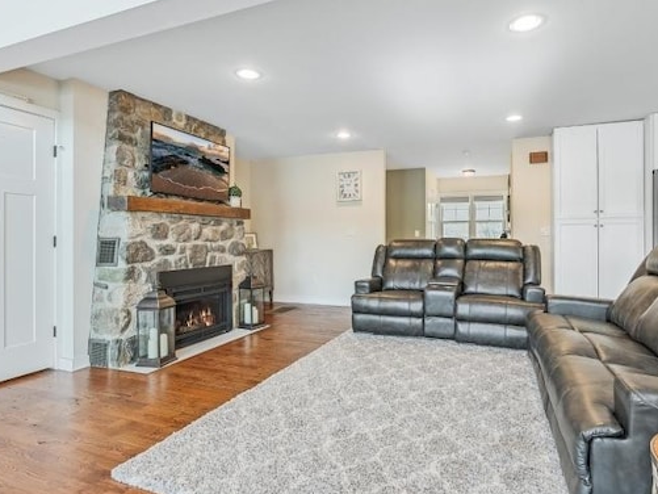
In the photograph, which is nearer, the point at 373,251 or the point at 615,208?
the point at 615,208

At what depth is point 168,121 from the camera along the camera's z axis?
13.0 ft

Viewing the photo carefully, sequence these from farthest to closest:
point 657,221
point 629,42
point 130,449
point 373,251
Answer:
point 373,251 > point 657,221 > point 629,42 > point 130,449

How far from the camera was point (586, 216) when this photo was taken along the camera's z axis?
14.4 feet

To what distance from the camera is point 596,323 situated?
2609 millimetres

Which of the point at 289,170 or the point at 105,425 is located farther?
the point at 289,170

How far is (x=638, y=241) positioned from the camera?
4223 millimetres

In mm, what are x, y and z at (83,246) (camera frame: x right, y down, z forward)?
(-2058, -9, 3358)

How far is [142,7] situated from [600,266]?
4902 mm

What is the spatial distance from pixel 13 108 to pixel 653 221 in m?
5.96

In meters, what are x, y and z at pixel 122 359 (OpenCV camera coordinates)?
(-1.72, 0.94, 3.36)

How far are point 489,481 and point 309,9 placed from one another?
2471mm

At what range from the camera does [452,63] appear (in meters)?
2.81

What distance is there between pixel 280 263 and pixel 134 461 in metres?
4.80

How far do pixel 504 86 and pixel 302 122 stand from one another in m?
2.15

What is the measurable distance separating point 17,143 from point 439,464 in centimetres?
361

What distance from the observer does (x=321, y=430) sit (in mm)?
2113

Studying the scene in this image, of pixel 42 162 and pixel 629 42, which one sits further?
pixel 42 162

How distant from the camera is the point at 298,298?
6470mm

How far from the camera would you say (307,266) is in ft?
21.0

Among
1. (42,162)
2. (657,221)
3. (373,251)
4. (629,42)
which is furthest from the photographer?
(373,251)

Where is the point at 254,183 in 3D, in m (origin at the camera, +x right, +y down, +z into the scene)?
(-1.27, -1.10, 6.73)

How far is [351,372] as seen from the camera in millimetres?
2997
